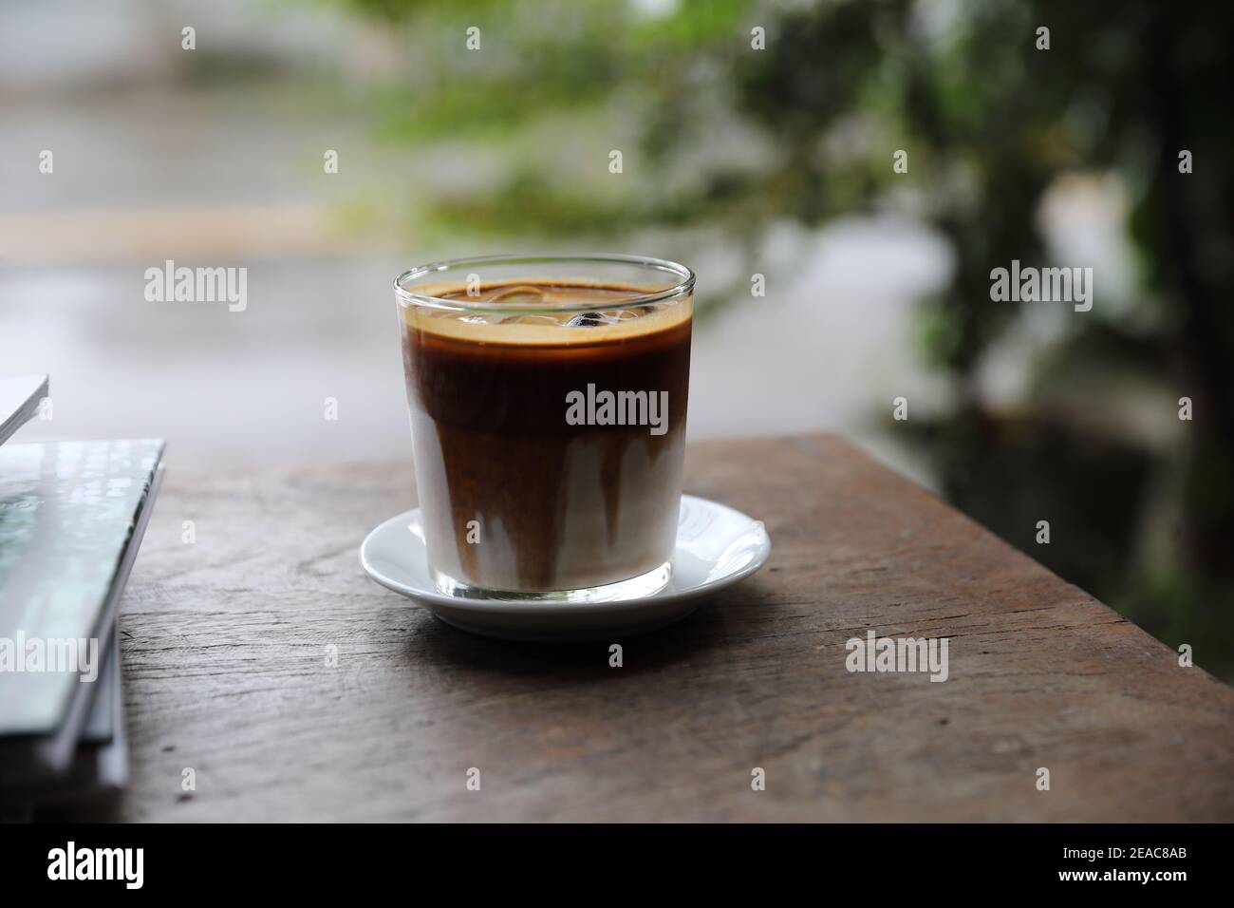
is the clear glass cup at (548, 422) thinner than 0.2 metres across
Answer yes or no.
=> yes
What's the end-to-end length of the glass base at (562, 595)?
=> 0.066 metres
distance from the white saucer at (694, 577) to the glass base at (562, 595)?
=> 0.048 metres
